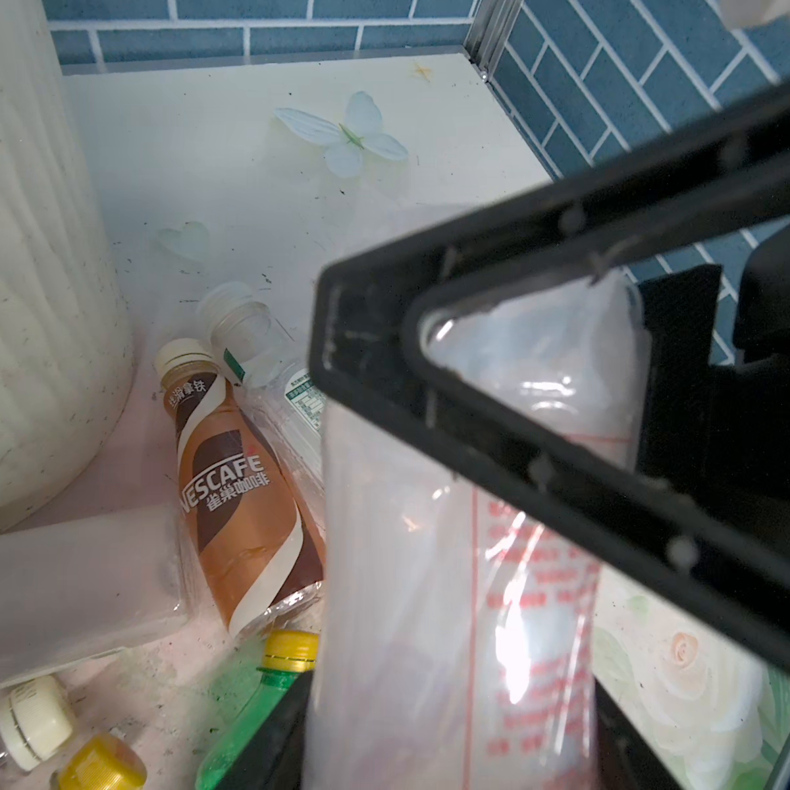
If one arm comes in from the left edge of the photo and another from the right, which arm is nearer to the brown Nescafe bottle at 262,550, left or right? Left.
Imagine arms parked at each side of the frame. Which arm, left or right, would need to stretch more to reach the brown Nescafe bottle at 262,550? Right.
